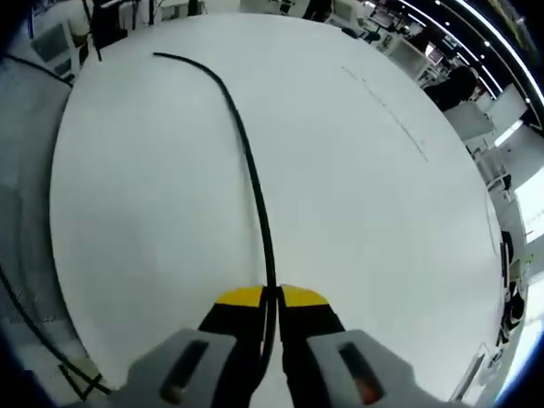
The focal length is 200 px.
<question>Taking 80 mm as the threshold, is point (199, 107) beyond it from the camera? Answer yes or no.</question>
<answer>yes</answer>
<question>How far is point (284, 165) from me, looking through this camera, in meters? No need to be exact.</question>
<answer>about 0.19 m</answer>
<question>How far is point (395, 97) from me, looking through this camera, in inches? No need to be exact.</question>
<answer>about 15 in</answer>
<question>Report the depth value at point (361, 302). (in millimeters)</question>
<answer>about 156 mm</answer>
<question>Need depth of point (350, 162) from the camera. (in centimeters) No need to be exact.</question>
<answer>about 22 cm</answer>
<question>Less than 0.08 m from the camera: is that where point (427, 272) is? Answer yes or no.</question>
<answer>no</answer>
